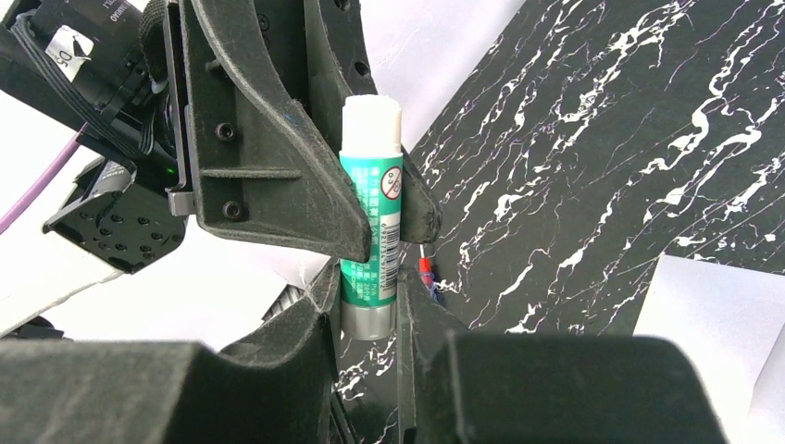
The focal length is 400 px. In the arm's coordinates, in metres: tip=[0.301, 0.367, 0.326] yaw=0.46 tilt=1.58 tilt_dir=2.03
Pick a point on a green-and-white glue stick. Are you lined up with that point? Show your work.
Green-and-white glue stick: at (371, 156)
Where the gripper would land if lowered straight down: (372, 273)
Offset right in the picture ≈ 0.034 m
Offset up in the picture ≈ 0.006 m
Picture right, in the arm's axes = (cos(yaw), sin(yaw)) = (cos(0.46), sin(0.46)) = (0.896, 0.444)
Picture up, in the arm's axes = (-sin(yaw), cos(yaw)) = (-0.444, 0.896)
Move = offset right × picture right + offset up × picture up = 0.034 × (0.896, 0.444) + 0.006 × (-0.444, 0.896) = (0.028, 0.020) m
Target = tip + move = (0.301, 0.367) + (0.028, 0.020) = (0.329, 0.387) m
Length of the move = √(0.028² + 0.020²) = 0.034 m
Lined up (within 0.02 m)? 0.034 ≥ 0.02, so no
